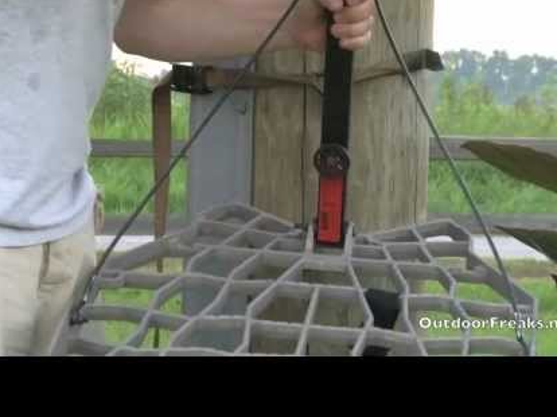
The wooden post at column 369, row 136 and the mesh tree stand seat differ in depth, and the closer of them is the mesh tree stand seat.
The black cord at column 452, row 166 and the strap buckle differ in depth, and the closer of them is the black cord.
The spot at column 199, row 70 and the spot at column 24, row 136 differ in depth, and the closer of them is the spot at column 24, row 136.
The distance from the camera to the spot at column 269, row 84 comes out to 1.6 m.
The estimated distance from the mesh tree stand seat at column 300, row 293 to the black cord at column 452, row 166 is 0.2 m.
